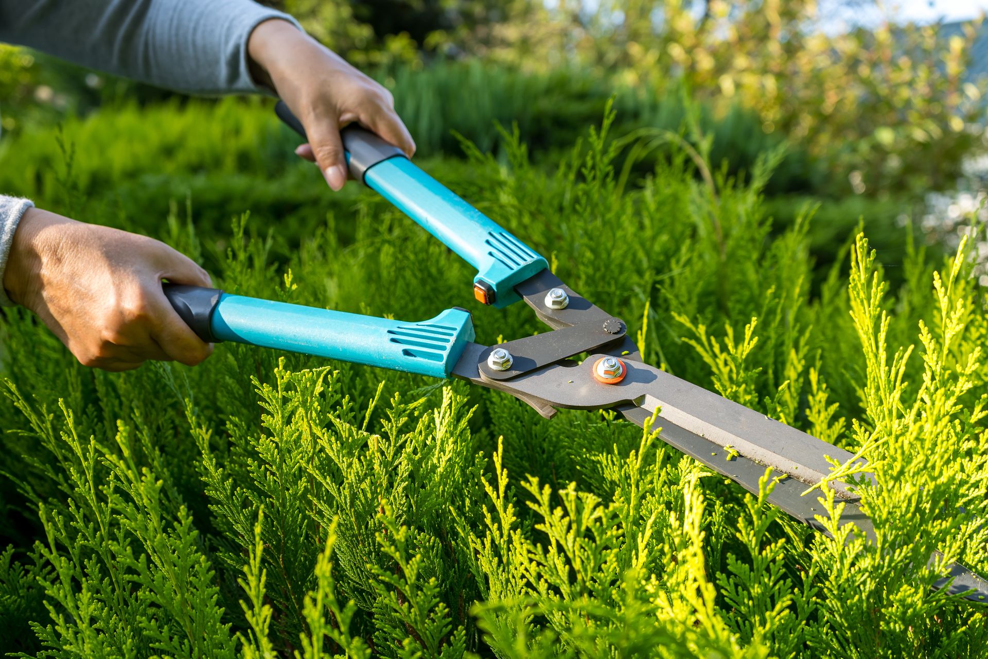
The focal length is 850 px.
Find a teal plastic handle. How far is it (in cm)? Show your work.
Location: (437, 211)
Edge pixels: (279, 101), (526, 279)
Span in pixels = √((526 - 279)² + (279 - 101)²) = 304 px
Actual span ≈ 23.0 cm
Depth = focal length × actual span / span in pixels = 850 × 23.0 / 304 = 64.3 cm
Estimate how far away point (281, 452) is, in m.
0.486
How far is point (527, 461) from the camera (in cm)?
57.3
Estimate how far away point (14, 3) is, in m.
0.813
